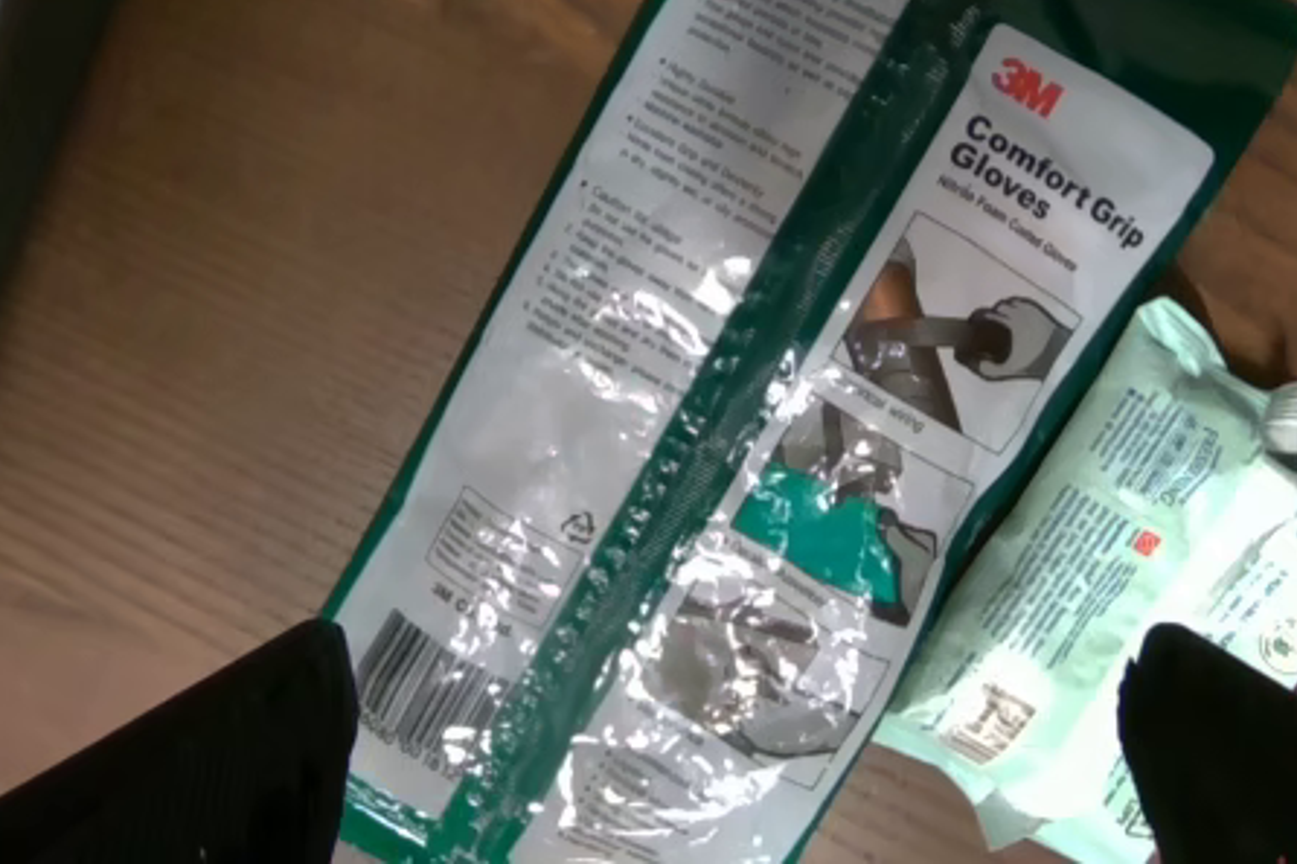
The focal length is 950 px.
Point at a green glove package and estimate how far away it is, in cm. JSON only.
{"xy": [946, 77], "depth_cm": 21.1}
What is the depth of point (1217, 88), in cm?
21.7
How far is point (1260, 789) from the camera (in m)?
0.072
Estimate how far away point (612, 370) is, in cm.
22.5
